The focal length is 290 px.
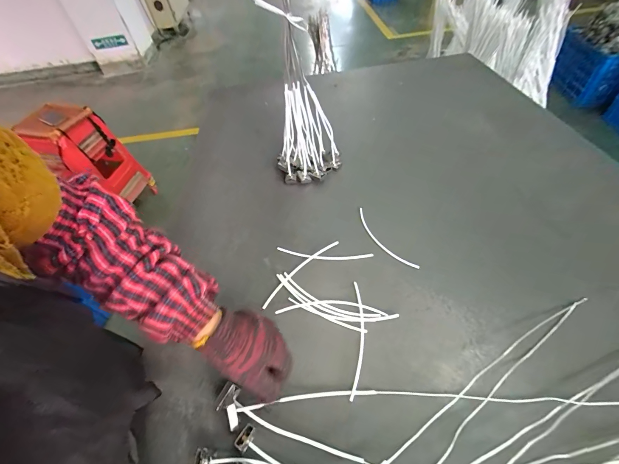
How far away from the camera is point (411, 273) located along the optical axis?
20.61 inches

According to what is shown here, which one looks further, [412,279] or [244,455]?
[412,279]

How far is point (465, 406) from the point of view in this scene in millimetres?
385

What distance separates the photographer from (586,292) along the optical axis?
48.3cm

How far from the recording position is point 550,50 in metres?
1.59

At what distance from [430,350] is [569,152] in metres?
0.70

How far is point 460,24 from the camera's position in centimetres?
196.8

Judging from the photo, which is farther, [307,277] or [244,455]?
[307,277]

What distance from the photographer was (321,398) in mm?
402

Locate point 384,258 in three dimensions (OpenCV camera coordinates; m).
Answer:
(0.144, 0.050, 0.552)

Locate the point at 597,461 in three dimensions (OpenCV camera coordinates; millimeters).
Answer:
(337, 269, 338)

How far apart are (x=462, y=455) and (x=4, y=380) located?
445 mm

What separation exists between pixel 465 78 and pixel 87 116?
1809 mm

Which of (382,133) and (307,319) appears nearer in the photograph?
(307,319)

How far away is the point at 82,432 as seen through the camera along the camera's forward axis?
0.610 feet

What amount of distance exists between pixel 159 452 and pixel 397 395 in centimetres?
33.0

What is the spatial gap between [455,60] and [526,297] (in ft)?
3.50

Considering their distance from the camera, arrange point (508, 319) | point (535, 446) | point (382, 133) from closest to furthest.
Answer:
1. point (535, 446)
2. point (508, 319)
3. point (382, 133)

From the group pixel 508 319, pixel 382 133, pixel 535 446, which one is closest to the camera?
pixel 535 446

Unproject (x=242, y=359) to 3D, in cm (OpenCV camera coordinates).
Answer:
(-7.7, 14.6, 33.2)

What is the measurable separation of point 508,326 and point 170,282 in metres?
0.49

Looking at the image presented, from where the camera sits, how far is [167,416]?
1.356 ft

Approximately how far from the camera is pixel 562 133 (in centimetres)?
77.3
